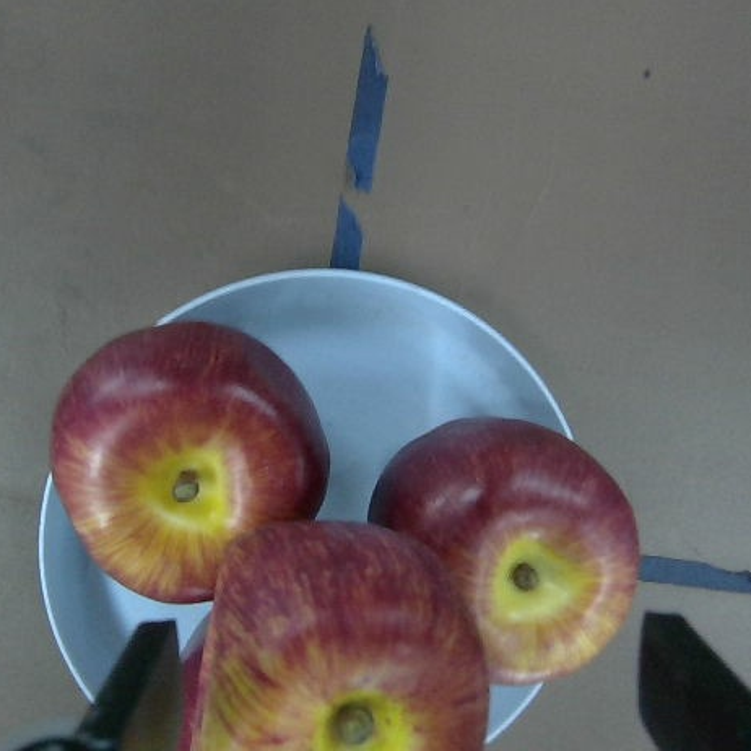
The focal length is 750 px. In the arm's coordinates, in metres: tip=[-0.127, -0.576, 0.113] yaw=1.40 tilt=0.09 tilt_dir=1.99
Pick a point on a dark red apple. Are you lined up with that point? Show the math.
Dark red apple: at (343, 638)
Spot straight below the gripper: (407, 638)
Offset right in the image: about -0.014 m
Offset up in the image: about 0.007 m
Image right, in the arm's axes = (cos(yaw), sin(yaw)) = (cos(1.40), sin(1.40)) = (0.170, 0.985)
Image up, in the arm's axes = (-sin(yaw), cos(yaw)) = (-0.985, 0.170)
Move = offset right * image right + offset up * image up = -0.014 * (0.170, 0.985) + 0.007 * (-0.985, 0.170) = (-0.009, -0.013) m
Target = tip + move = (-0.127, -0.576) + (-0.009, -0.013) = (-0.136, -0.589) m
Length of the move = sqrt((-0.009)^2 + (-0.013)^2) = 0.016 m
Lined up (within 0.02 m)? 0.016 < 0.02, so yes
